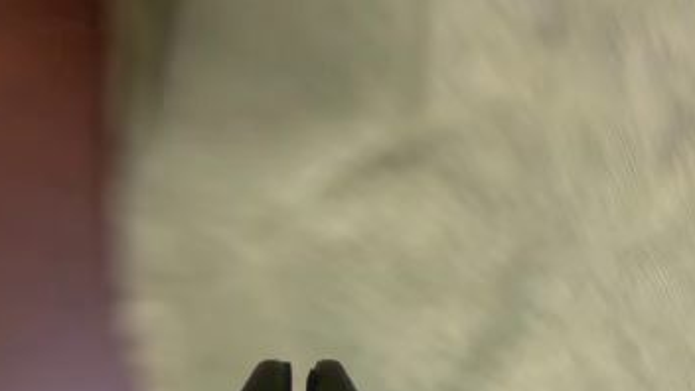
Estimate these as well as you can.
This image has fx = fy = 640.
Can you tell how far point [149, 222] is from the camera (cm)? about 20.2 cm
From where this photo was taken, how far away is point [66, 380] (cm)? about 19.8 cm
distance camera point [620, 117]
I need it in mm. about 251 mm
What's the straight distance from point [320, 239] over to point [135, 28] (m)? about 0.092 m
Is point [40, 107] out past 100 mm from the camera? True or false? true
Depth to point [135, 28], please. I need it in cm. about 19.7 cm
